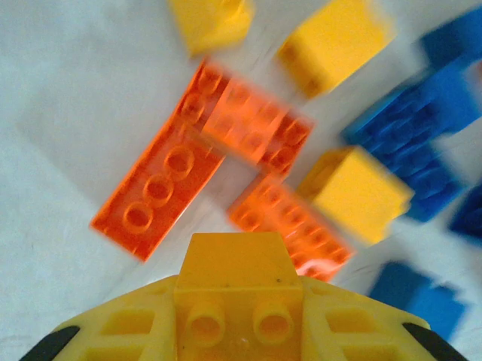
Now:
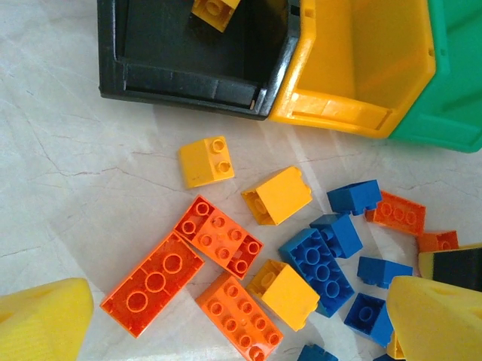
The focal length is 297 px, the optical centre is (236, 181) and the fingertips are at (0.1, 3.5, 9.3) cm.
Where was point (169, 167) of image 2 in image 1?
[160, 30]
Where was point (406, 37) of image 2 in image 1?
out of view
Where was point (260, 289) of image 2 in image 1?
[314, 189]
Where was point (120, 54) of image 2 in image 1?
out of view
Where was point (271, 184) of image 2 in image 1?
[317, 22]
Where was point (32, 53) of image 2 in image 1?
out of view
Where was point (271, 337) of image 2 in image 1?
[335, 253]
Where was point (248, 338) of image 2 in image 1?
[302, 256]
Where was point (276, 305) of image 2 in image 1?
[340, 210]
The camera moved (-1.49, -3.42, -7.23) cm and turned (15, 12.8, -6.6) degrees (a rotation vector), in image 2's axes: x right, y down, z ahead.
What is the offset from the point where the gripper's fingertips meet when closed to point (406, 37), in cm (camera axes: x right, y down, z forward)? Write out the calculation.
In image 1: out of view, so can't triangulate
Depth ≈ 24.5 cm
Right of the camera ≈ 14.2 cm
Down from the camera ≈ -12.1 cm
Offset = (right, down, depth) − fingertips = (14.2, -12.1, 24.5) − (0.1, 3.5, 9.3) = (14.1, -15.6, 15.2) cm
Between the fingers? no
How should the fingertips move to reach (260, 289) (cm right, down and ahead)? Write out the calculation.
In image 1: (314, 189)
Lens distortion: small
With the camera's turn undone = (314, 189) rotated by (-15, -12.8, 6.6) degrees = (242, 273)
Parallax in x = 242 − 260 = -18 px
Pixels from centre = 242 − 236 = 6 px
Depth = (focal length × move right − pixels from centre × move ahead) ÷ parallax = (297 × (-1.49) − 6 × (-7.23)) ÷ (-18) = (-442.53 − (-43.38)) ÷ (-18) = -399.15 ÷ (-18) = 22.2 cm
Right of the camera = (x − centre x) × depth ÷ focal length = (260 − 236) × 22.2 ÷ 297 = 1.8 cm
Down from the camera = (y − centre y) × depth ÷ focal length = (289 − 181) × 22.2 ÷ 297 = 8.1 cm
Offset = (right, down, depth) − fingertips = (1.8, 8.1, 22.2) − (0.1, 3.5, 9.3) = (1.7, 4.6, 12.9) cm
Between the fingers? no
